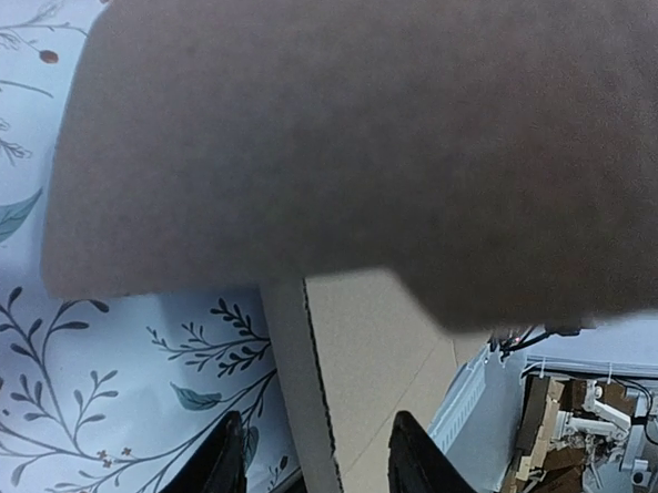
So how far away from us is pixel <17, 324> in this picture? The camera is separated from pixel <17, 324> by 9.9 centimetres.
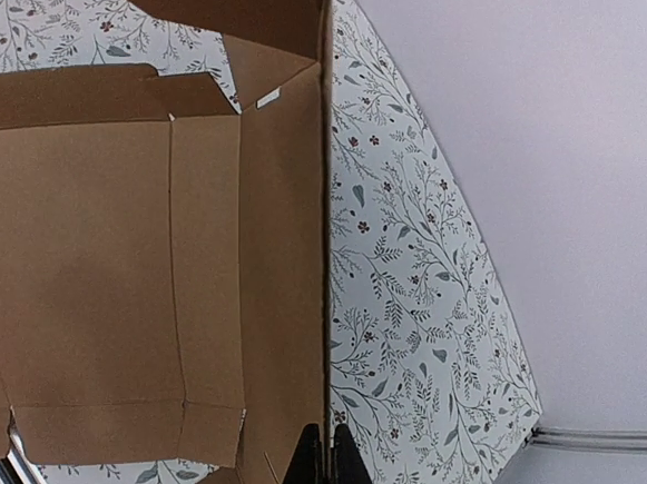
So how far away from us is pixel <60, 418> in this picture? The camera is separated from pixel <60, 418> by 24.8 centimetres.
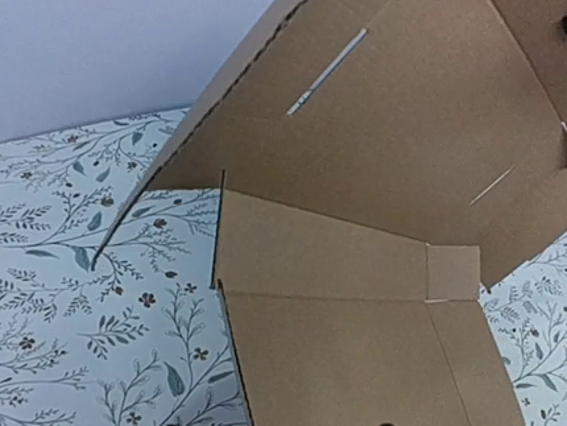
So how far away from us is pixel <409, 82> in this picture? The camera is separated from pixel <409, 82> by 24.5 centimetres.
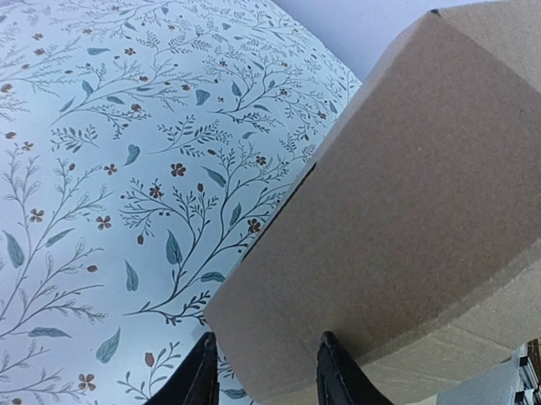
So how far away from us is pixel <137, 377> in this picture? The camera is separated from pixel <137, 377> by 17.4 centimetres.
